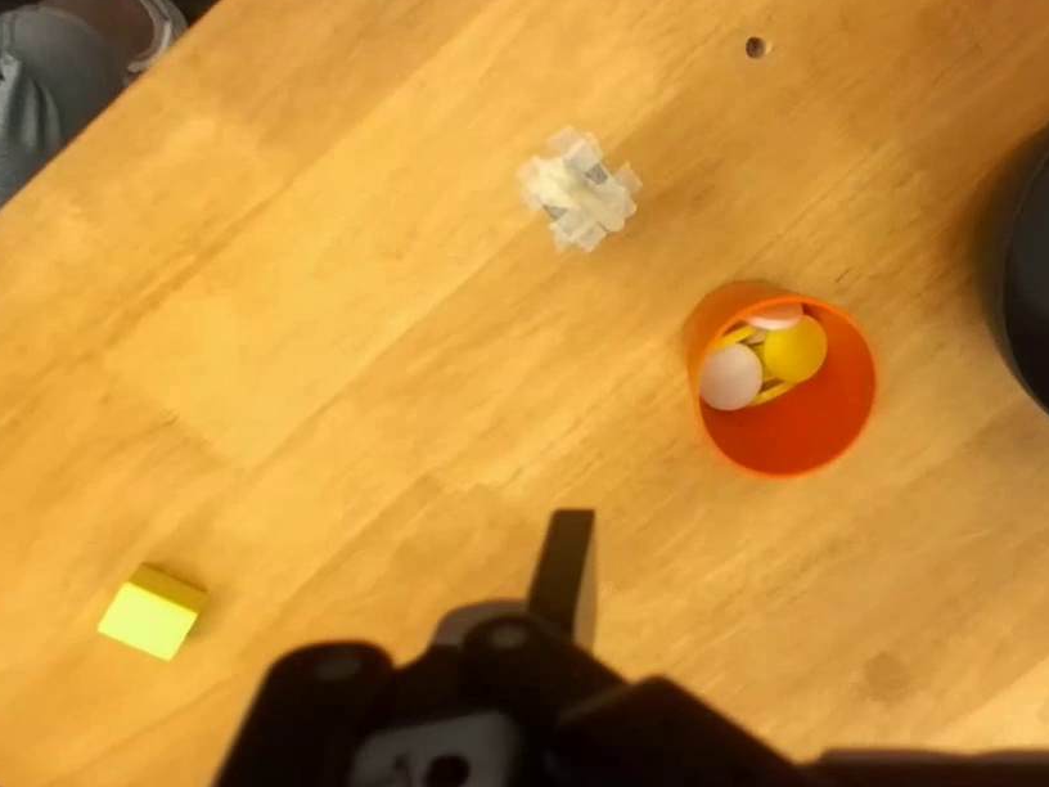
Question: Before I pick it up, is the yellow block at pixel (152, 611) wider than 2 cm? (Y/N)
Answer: Y

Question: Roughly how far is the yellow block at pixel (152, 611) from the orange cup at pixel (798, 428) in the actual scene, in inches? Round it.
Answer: 12 in

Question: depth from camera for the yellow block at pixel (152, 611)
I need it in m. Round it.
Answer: 0.44 m

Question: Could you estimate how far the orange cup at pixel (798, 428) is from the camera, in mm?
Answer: 412 mm

